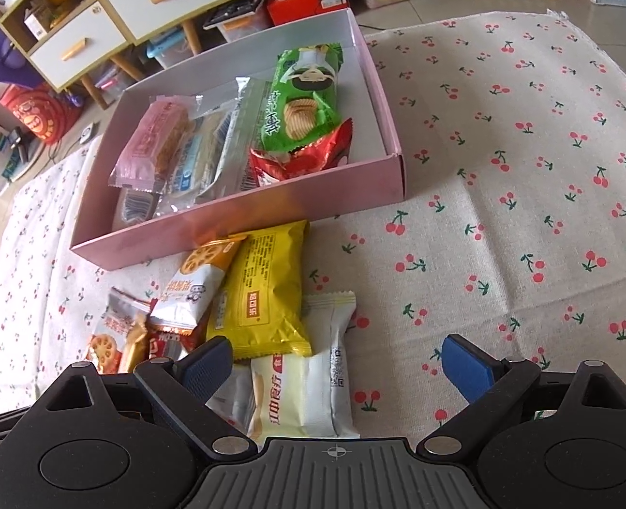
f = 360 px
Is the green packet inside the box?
Yes, it is.
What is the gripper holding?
The gripper isn't holding anything; its jaws are open.
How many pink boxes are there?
There is one pink box.
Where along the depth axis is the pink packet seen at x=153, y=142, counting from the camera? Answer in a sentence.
That's 0.259 m.
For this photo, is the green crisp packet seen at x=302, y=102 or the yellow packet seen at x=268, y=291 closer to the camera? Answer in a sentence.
It's the yellow packet.
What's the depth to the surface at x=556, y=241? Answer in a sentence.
It's roughly 0.180 m from the lens.
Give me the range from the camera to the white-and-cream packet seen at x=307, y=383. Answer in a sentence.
That's 0.177 m.
